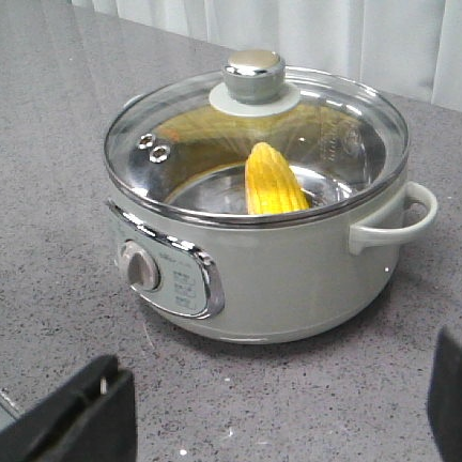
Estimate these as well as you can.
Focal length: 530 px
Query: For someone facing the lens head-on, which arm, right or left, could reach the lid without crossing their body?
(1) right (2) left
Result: 2
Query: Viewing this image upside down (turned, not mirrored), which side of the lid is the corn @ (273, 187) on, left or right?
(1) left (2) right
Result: 2
